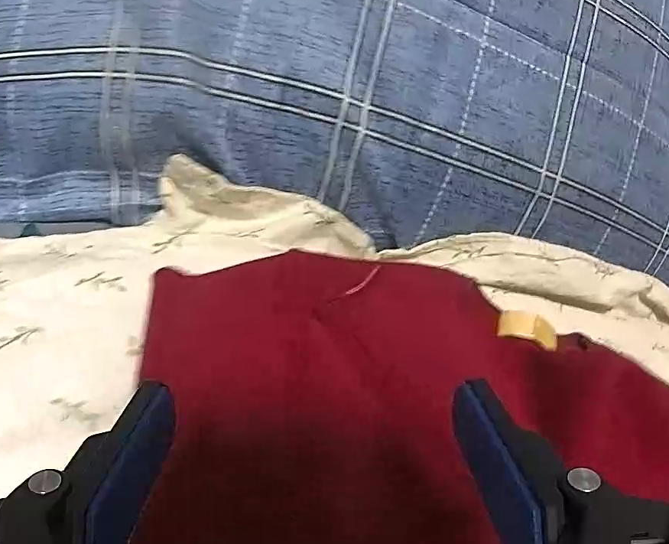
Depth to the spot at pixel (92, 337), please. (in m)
0.199 meters.

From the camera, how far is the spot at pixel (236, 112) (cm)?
26.7 centimeters.

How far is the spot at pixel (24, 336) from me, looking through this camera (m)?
0.188 meters.

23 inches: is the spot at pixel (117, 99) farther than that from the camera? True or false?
False.

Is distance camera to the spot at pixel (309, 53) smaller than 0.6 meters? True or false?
True.

